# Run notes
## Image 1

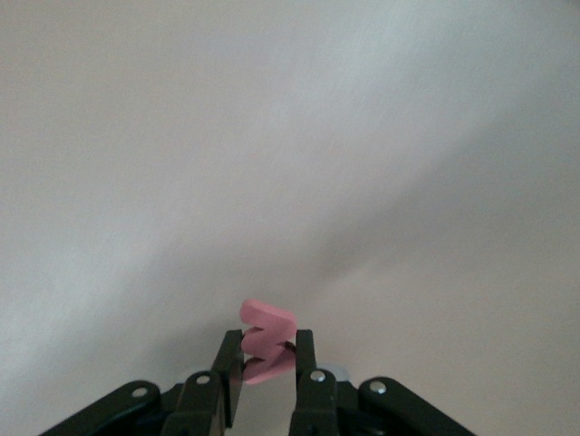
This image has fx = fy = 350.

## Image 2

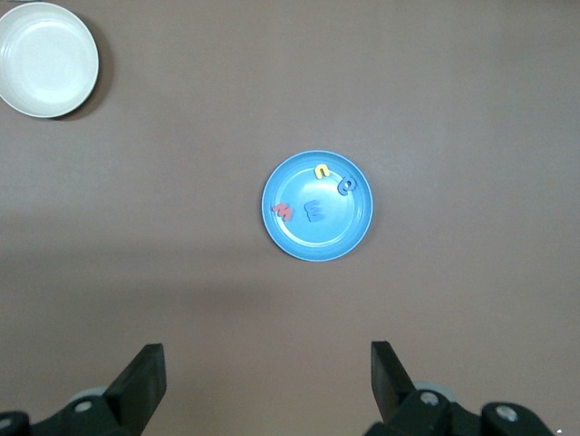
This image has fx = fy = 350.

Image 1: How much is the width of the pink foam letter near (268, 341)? For the pink foam letter near (268, 341), the width is 2.1 centimeters.
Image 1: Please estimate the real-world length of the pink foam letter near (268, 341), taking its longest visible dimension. The longest side of the pink foam letter near (268, 341) is approximately 3.3 centimeters.
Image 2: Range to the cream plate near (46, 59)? Relative to the camera, the cream plate near (46, 59) sits at a depth of 63.3 centimeters.
